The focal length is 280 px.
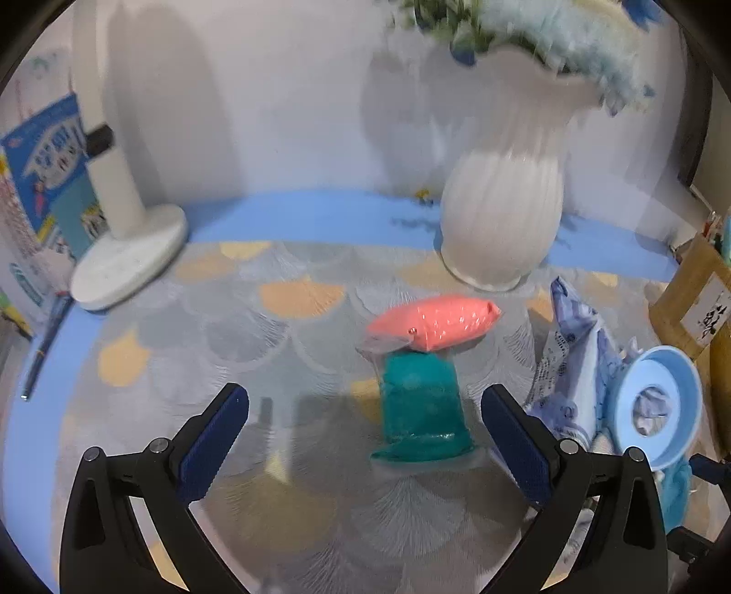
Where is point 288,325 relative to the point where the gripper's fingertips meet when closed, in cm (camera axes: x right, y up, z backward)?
(-4.5, 2.2, -3.9)

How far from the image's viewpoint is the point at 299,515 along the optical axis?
10.1 cm

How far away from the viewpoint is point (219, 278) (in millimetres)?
200

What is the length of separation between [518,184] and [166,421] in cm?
24.7

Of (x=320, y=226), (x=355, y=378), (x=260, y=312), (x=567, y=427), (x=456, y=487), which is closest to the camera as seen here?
(x=567, y=427)

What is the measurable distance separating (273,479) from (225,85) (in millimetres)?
330

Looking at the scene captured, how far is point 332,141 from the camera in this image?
0.852 feet

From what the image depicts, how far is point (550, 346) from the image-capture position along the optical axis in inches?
5.39

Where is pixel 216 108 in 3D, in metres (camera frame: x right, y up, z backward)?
(-0.152, 0.204, -0.211)

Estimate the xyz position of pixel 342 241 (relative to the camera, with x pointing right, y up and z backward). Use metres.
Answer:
(-0.017, 0.054, -0.238)

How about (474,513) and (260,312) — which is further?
(260,312)

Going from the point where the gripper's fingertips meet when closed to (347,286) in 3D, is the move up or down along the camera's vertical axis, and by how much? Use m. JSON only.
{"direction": "up", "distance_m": 0.047}

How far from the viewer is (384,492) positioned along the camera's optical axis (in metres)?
0.111

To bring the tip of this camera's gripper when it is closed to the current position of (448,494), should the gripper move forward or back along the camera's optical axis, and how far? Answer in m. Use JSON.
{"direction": "back", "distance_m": 0.021}

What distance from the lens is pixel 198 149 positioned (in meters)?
0.242

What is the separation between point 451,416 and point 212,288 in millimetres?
183

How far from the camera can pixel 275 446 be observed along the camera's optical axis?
0.403ft

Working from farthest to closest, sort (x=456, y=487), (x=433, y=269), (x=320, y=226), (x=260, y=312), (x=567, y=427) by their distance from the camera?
1. (x=320, y=226)
2. (x=433, y=269)
3. (x=260, y=312)
4. (x=456, y=487)
5. (x=567, y=427)

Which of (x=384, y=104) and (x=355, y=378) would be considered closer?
(x=355, y=378)

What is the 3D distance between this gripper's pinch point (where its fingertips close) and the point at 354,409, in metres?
0.021

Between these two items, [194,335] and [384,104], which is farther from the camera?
[384,104]

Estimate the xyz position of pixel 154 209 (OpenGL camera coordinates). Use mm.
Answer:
(-253, 115, -259)

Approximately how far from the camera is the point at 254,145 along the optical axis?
0.832 ft

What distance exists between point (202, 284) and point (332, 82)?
22.2cm

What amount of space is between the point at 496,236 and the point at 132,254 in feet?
1.023

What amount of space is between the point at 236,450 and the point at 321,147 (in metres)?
0.283

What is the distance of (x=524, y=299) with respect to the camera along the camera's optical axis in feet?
0.634
